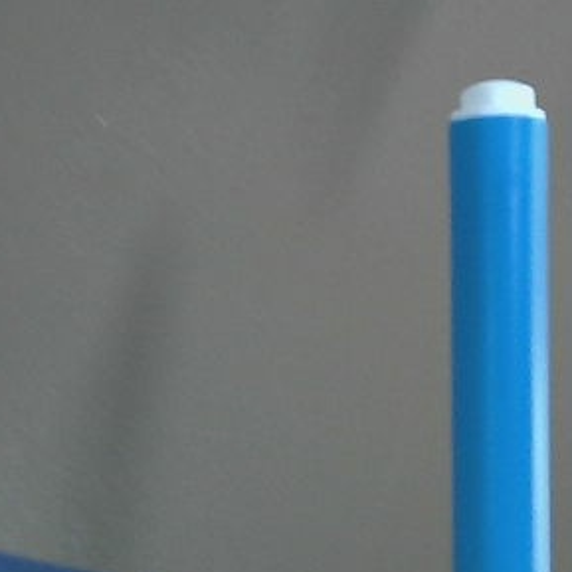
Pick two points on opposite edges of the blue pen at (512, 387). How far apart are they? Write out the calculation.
Physical size ≈ 1.4 cm
Opposite edges: (454, 388), (547, 387)
Size in the image = √((547 − 454)² + (388 − 387)²) = 93 px
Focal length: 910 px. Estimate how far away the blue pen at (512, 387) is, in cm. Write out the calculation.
Depth = focal length × physical size ÷ size in the image = 910 × 1.4 ÷ 93 = 13.7 cm
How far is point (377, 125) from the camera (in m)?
0.296
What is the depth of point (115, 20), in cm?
26.1
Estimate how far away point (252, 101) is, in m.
0.280
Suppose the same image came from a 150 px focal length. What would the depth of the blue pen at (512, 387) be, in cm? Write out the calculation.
Depth = focal length × physical size ÷ size in the image = 150 × 1.4 ÷ 93 = 2.3 cm
